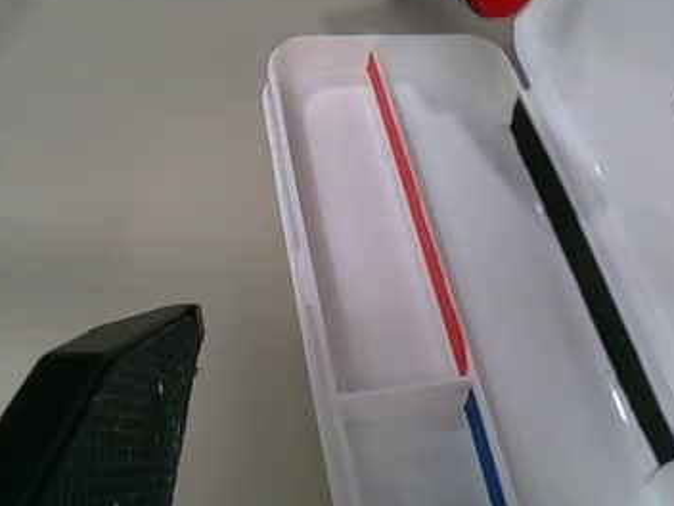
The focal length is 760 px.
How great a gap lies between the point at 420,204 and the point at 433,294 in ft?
0.092

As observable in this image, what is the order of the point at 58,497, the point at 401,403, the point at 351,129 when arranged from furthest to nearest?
the point at 351,129
the point at 401,403
the point at 58,497

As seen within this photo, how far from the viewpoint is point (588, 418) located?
0.614 ft

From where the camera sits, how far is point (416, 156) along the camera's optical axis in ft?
0.805

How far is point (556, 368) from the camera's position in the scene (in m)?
0.196

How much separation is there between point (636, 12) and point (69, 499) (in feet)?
0.690

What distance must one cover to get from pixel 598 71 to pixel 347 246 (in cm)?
9.7

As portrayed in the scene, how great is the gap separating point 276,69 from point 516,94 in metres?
0.082

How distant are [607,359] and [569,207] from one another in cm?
5.1

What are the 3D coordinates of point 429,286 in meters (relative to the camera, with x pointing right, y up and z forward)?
(0.026, -0.010, 0.212)

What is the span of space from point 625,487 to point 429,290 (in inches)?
2.86

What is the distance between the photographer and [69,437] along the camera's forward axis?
6.7 cm

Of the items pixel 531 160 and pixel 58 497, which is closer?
pixel 58 497

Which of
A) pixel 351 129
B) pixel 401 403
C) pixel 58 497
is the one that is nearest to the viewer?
pixel 58 497

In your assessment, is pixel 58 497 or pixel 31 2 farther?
pixel 31 2

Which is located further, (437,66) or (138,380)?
(437,66)

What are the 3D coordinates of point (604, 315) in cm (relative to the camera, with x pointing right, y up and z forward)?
(7.4, -1.7, 20.5)

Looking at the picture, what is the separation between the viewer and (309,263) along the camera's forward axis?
0.664 ft

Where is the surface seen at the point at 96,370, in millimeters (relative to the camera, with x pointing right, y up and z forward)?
(-23, -11, 74)

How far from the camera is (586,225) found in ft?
0.725

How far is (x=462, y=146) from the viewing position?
0.819 feet

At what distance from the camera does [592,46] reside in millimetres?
236

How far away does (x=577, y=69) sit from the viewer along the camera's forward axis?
243 millimetres
